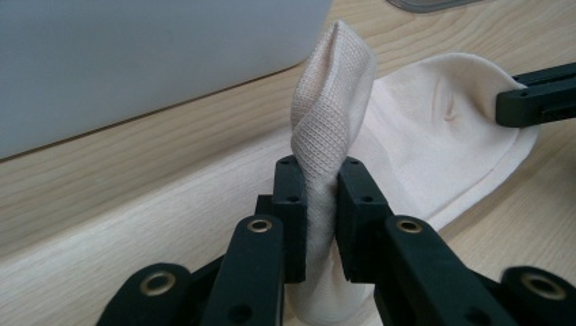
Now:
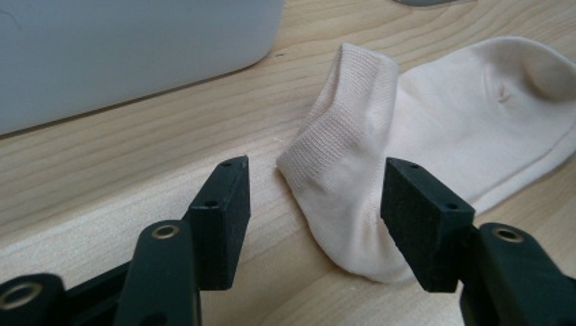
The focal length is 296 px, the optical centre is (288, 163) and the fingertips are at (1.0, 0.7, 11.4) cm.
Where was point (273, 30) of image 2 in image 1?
[317, 35]
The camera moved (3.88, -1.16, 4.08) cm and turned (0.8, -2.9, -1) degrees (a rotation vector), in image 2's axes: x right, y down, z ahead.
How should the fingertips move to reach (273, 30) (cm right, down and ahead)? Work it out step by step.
In image 1: (317, 35)
Lens distortion: small
Corrected for the turn = (317, 35) rotated by (-0.8, 2.9, 1) degrees = (334, 40)
Shift in x = 334 - 273 = 61 px
Pixels from centre = 334 - 288 = 46 px
Depth = (focal length · move right - pixels from centre · move ahead) / shift = (296 · 3.88 - 46 · 4.08) / 61 = (1148.48 - 187.68) / 61 = 960.8 / 61 = 15.8 cm
Right of the camera = (x - centre x) · depth / focal length = (273 - 288) · 15.8 / 296 = -0.8 cm
Down from the camera = (y - centre y) · depth / focal length = (30 - 163) · 15.8 / 296 = -7.1 cm
From the fingertips = (right, down, depth) - fingertips = (-0.8, -7.1, 15.8) - (1.0, 0.7, 11.4) = (-1.8, -7.8, 4.4) cm
Between the fingers? no
